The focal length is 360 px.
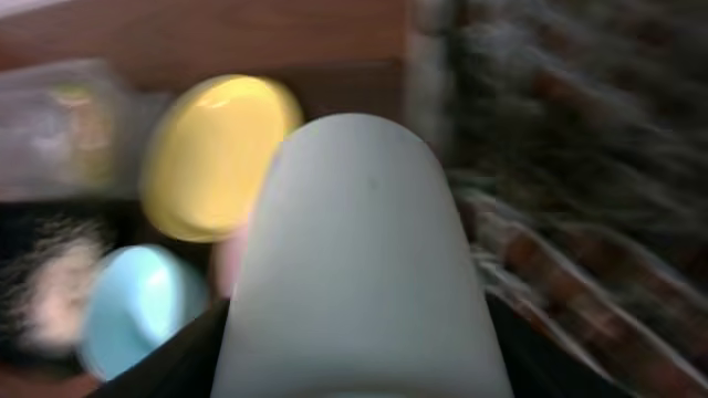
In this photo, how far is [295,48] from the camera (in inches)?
15.64

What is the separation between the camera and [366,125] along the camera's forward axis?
10.0 cm

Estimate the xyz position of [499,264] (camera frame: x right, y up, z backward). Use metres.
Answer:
(0.109, -0.050, -0.263)

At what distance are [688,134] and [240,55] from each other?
0.423 metres

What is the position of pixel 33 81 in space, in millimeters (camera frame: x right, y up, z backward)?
(-368, 135, -413)

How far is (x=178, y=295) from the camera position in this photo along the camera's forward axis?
0.324m

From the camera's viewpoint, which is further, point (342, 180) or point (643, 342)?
point (643, 342)

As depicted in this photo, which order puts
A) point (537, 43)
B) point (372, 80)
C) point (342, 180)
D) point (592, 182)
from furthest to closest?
1. point (372, 80)
2. point (537, 43)
3. point (592, 182)
4. point (342, 180)

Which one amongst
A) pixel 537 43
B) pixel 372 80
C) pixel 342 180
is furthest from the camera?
pixel 372 80

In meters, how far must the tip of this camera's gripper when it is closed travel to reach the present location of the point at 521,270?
0.206

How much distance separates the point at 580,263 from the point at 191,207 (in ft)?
1.179

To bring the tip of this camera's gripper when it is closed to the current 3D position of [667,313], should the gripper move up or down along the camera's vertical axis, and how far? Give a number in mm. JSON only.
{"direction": "down", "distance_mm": 39}

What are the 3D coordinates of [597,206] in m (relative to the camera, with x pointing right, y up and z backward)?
(0.173, -0.006, -0.249)

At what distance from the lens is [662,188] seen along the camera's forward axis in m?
0.237

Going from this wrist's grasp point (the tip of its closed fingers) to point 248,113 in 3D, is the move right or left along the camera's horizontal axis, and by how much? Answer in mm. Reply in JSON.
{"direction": "left", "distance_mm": 111}

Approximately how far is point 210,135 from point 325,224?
368 mm

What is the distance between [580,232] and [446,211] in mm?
214

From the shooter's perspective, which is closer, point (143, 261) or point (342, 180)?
point (342, 180)

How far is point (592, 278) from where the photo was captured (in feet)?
0.798

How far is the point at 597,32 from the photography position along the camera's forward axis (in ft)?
0.916

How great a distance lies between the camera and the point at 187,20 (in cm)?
48.0

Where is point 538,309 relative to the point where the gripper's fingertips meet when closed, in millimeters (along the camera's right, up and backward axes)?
(131, -43, -155)

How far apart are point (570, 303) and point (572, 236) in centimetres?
4.7

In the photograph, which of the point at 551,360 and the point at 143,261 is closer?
the point at 551,360

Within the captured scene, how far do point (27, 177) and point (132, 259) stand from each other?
25.7 cm

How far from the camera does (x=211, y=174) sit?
389mm

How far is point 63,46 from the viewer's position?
22.64 inches
